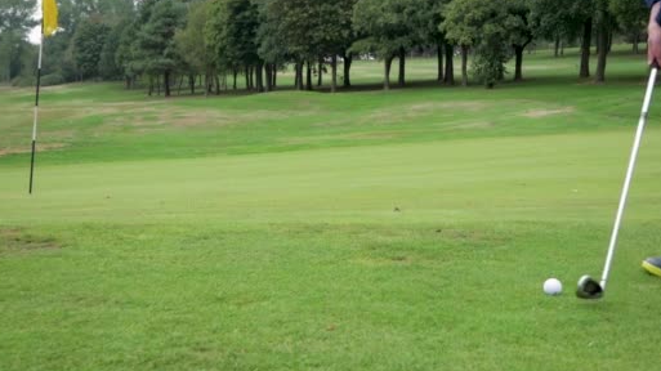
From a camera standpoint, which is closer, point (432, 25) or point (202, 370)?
point (202, 370)

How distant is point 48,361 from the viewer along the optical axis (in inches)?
119

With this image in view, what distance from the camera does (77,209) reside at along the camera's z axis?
34.5 ft

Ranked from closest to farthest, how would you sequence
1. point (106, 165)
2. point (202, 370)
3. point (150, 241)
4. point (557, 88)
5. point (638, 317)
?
point (202, 370) < point (638, 317) < point (150, 241) < point (106, 165) < point (557, 88)

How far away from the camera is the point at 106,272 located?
14.6 feet

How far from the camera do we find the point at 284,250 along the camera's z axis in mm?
4974

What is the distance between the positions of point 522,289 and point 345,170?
12.7 m

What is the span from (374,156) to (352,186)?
8323 millimetres

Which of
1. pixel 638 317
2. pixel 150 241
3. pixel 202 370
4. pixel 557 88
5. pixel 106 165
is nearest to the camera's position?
pixel 202 370

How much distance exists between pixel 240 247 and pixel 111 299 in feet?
4.59

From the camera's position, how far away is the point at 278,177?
15.8 meters

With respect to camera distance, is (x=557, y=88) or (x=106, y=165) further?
(x=557, y=88)

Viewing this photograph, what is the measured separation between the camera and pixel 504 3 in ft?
184

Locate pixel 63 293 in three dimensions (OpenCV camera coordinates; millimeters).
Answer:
(-1443, 582, 3995)

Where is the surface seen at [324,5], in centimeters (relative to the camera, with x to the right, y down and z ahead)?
(-61, -1708, 6933)

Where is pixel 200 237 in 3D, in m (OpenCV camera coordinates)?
(-0.99, 0.40, 5.61)

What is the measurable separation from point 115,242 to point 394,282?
94.1 inches

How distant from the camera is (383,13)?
61.8 metres

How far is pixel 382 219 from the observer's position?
22.8ft

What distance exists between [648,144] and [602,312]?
16781 mm

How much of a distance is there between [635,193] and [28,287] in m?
8.16

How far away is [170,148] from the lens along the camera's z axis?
33.3 metres

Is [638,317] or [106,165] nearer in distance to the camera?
[638,317]
